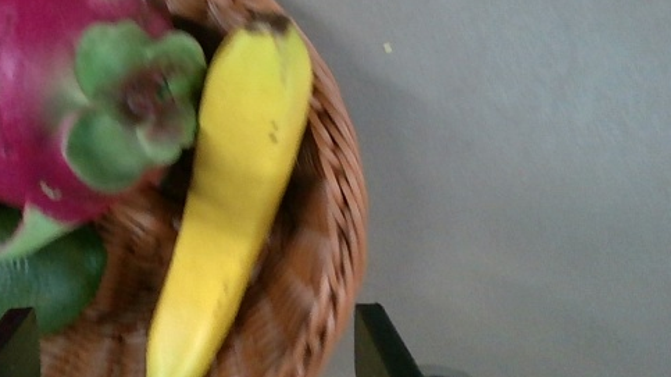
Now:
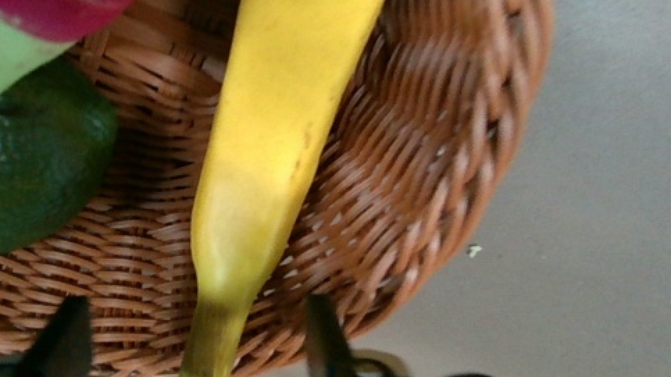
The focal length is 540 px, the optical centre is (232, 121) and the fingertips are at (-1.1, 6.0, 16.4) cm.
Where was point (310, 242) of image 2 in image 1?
[230, 357]
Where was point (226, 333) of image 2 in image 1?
out of view
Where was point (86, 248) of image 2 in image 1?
[76, 347]
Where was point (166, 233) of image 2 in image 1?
[134, 341]
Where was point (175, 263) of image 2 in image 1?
[137, 364]
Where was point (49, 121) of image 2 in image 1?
[61, 258]
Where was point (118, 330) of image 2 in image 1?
out of view
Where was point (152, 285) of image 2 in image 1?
out of view
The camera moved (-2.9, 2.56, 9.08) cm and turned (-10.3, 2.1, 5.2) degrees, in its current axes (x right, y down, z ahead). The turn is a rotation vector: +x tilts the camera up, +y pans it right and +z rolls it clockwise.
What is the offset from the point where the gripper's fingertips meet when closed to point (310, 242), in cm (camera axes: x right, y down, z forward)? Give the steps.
Same point in image 1: (230, 357)
Lens distortion: small
Corrected for the turn = (230, 357) rotated by (10.3, -2.1, -5.2) degrees = (227, 249)
Disparity in x = 227 − 310 = -83 px
Pixels from centre = 227 − 232 = -5 px
Depth = (focal length × move right − pixels from centre × move ahead) / disparity = (540 × (-2.9) − (-5) × 9.08) / (-83) = (-1566 − (-45.4)) / (-83) = -1520.6 / (-83) = 18.3 cm
Right of the camera = (x − centre x) × depth / focal length = (310 − 232) × 18.3 / 540 = 2.6 cm
Down from the camera = (y − centre y) × depth / focal length = (242 − 121) × 18.3 / 540 = 4.1 cm
Offset = (right, down, depth) − fingertips = (2.6, 4.1, 18.3) − (-1.1, 6.0, 16.4) = (3.7, -1.9, 1.9) cm
If I closed now, would that point be between the fingertips? no
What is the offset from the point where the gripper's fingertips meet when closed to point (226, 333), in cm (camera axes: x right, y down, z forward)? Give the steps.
Same point in image 1: out of view, so can't triangulate
Depth ≈ 16.0 cm
Right of the camera = (x − centre x) × depth / focal length = (226 − 232) × 16.0 / 540 = -0.2 cm
Down from the camera = (y − centre y) × depth / focal length = (333 − 121) × 16.0 / 540 = 6.3 cm
Offset = (right, down, depth) − fingertips = (-0.2, 6.3, 16.0) − (-1.1, 6.0, 16.4) = (0.9, 0.3, -0.4) cm
If I closed now, would that point be between the fingertips? yes
